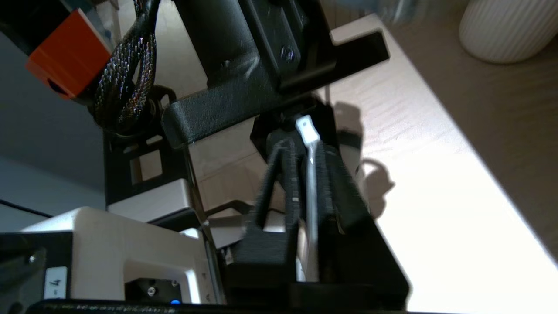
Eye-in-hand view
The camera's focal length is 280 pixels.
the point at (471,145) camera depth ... 292 millimetres
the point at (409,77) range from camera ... 341 millimetres
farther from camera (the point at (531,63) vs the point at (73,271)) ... the point at (531,63)
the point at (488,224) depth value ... 260 millimetres
